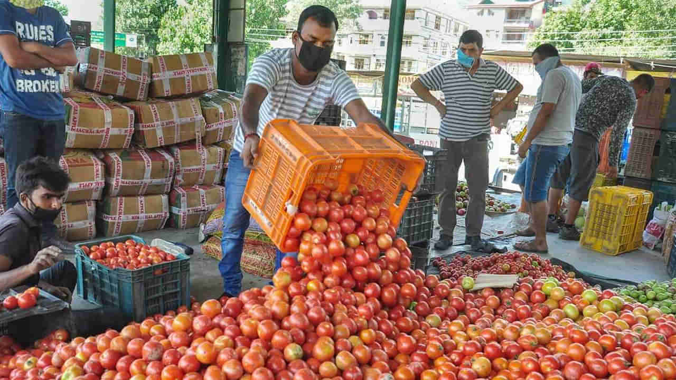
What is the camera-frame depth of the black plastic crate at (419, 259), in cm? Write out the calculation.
Opposite edges: (421, 242), (420, 270)
Physical size across the line of sight ≈ 21.8 cm
Size in pixels = √((421 − 420)² + (270 − 242)²) = 28 px
Focal length ≈ 520 px
Depth = focal length × physical size / size in pixels = 520 × 21.8 / 28 = 404.9 cm
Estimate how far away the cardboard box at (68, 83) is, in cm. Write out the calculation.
Opposite edges: (68, 67), (66, 95)
Physical size across the line of sight ≈ 27.6 cm
Size in pixels = √((68 − 66)² + (95 − 67)²) = 28 px
Depth = focal length × physical size / size in pixels = 520 × 27.6 / 28 = 512.6 cm
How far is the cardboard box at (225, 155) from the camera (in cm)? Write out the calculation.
Opposite edges: (225, 140), (225, 167)
Physical size across the line of sight ≈ 32.4 cm
Size in pixels = 167 − 140 = 27 px
Depth = focal length × physical size / size in pixels = 520 × 32.4 / 27 = 624.0 cm
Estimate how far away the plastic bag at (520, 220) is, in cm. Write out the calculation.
Opposite edges: (509, 222), (529, 221)
Physical size across the line of sight ≈ 26.2 cm
Size in pixels = √((529 − 509)² + (222 − 221)²) = 20 px
Depth = focal length × physical size / size in pixels = 520 × 26.2 / 20 = 681.2 cm
